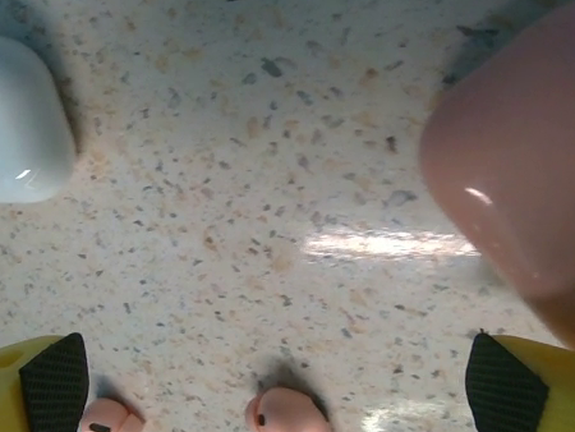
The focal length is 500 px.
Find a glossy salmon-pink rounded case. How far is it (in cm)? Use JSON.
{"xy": [573, 221], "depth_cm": 7.7}
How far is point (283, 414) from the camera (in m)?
0.135
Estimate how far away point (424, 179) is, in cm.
9.8
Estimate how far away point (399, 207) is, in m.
0.106
